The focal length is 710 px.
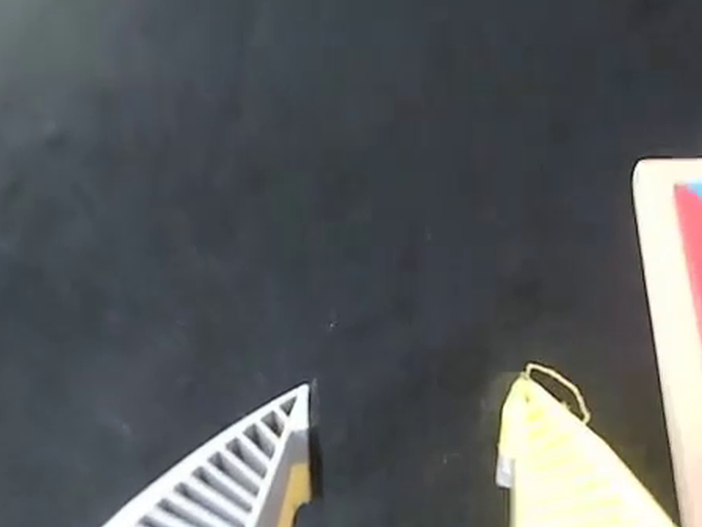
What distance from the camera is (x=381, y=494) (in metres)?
0.18

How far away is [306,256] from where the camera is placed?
0.744 feet

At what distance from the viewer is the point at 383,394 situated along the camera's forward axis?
197 mm

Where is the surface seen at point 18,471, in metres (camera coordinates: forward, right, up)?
(0.197, -0.092, -0.057)

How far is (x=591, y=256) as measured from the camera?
0.705ft

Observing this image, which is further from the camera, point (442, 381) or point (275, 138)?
point (275, 138)

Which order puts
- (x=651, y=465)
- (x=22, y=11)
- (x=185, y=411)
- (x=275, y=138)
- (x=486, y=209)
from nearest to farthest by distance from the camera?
(x=651, y=465), (x=185, y=411), (x=486, y=209), (x=275, y=138), (x=22, y=11)

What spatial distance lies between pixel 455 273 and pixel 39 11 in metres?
0.22

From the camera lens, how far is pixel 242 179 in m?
0.25

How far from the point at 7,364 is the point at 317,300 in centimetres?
9.6

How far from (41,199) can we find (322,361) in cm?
12.2

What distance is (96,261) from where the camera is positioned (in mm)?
235

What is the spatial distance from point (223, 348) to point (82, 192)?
0.282 ft

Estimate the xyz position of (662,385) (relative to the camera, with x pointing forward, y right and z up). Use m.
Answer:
(0.190, 0.083, -0.032)

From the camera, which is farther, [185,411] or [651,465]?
[185,411]

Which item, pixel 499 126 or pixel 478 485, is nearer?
pixel 478 485

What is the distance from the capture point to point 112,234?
0.790ft

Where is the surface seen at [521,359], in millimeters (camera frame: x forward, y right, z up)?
(199, 48, -27)

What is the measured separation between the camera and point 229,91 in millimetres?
271

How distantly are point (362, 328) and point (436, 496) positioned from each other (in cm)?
5.3

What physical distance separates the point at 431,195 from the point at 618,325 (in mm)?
72

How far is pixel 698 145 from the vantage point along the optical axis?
0.770 feet

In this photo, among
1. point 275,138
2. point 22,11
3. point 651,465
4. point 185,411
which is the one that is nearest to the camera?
point 651,465
